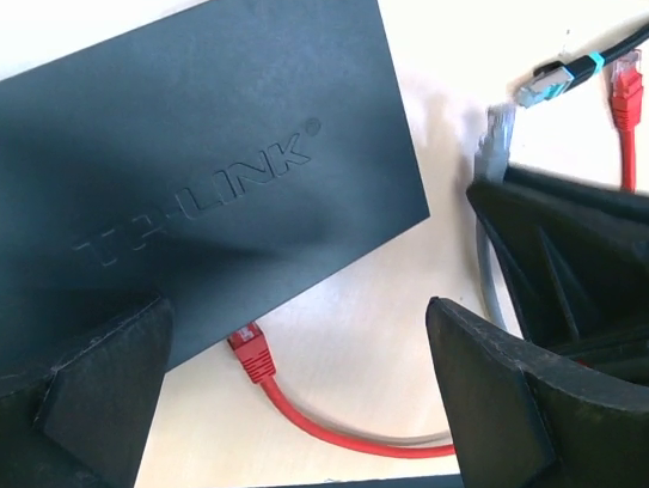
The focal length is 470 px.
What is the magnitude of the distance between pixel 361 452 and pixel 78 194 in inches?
7.71

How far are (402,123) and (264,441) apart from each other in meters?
0.15

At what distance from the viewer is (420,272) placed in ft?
0.75

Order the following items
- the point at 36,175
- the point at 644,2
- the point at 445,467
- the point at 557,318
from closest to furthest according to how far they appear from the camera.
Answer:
the point at 36,175 → the point at 557,318 → the point at 644,2 → the point at 445,467

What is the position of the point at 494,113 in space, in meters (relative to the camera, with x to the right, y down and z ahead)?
(0.073, -0.056, 0.202)

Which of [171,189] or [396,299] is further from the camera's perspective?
[396,299]

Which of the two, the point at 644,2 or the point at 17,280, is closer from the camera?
the point at 17,280

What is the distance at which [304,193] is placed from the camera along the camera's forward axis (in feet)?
0.53

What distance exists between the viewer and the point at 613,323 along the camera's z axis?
17.1cm

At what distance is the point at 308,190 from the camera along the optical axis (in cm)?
16.1

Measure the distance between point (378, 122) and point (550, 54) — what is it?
0.12m

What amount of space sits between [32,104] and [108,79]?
0.065ft

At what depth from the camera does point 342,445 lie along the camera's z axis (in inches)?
9.03

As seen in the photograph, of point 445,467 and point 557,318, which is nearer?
point 557,318

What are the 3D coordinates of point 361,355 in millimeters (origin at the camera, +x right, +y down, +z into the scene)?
(18, 55, 229)

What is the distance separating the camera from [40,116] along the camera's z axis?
0.12 meters

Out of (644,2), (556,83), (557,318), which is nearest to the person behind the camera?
(557,318)

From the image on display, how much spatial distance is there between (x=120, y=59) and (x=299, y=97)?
53mm

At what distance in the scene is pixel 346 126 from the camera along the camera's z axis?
16.0cm

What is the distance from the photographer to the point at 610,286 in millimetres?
167

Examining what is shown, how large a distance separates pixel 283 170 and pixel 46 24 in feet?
0.26

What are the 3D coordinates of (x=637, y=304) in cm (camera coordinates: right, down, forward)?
(10.7, 2.1, 16.0)

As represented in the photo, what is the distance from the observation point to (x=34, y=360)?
9.4 centimetres
